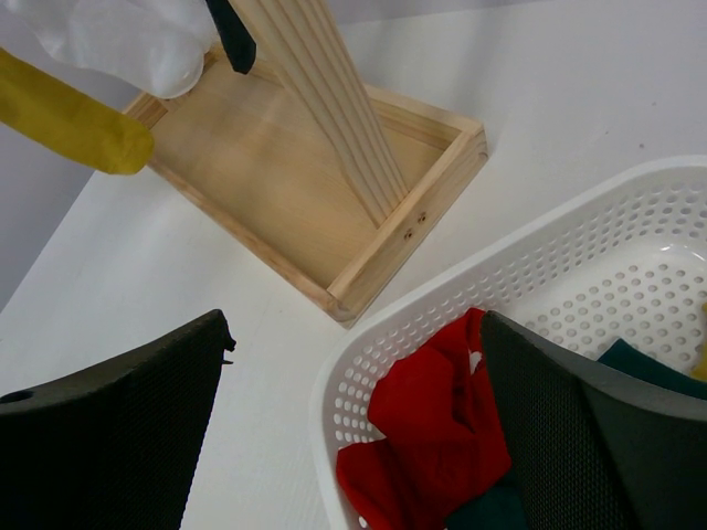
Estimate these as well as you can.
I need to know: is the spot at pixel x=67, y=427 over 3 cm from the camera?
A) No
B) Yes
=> B
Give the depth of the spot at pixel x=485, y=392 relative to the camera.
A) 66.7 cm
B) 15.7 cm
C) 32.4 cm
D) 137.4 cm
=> C
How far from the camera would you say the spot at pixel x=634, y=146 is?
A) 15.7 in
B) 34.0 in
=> A
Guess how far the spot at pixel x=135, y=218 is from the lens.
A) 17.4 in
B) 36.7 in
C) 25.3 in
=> C
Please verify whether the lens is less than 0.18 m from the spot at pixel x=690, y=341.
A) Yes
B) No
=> B
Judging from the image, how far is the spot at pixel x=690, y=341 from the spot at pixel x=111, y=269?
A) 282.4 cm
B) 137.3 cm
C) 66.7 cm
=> C
